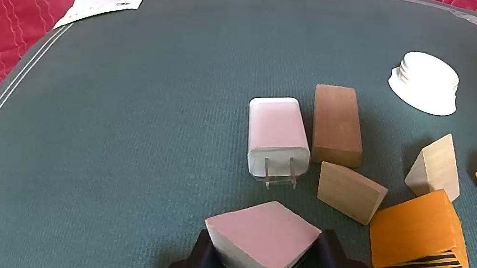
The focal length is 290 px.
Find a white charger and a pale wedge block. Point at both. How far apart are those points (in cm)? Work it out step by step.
White charger: pixel (277, 137), depth ≈ 14.4 cm
Pale wedge block: pixel (264, 247), depth ≈ 9.9 cm
Difference in the image plane ≈ 4.3 cm
Depth difference = 14.4 − 9.9 = 4.5 cm
Total distance = √(difference in the image plane² + depth difference²) = √(4.3² + 4.5²) = 6.2 cm
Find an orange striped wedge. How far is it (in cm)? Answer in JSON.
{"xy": [417, 235], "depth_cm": 11.3}
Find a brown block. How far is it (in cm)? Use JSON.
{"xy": [337, 125], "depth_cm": 16.2}
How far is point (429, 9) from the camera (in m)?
0.385
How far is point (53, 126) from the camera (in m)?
0.176
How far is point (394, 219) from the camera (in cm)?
12.7
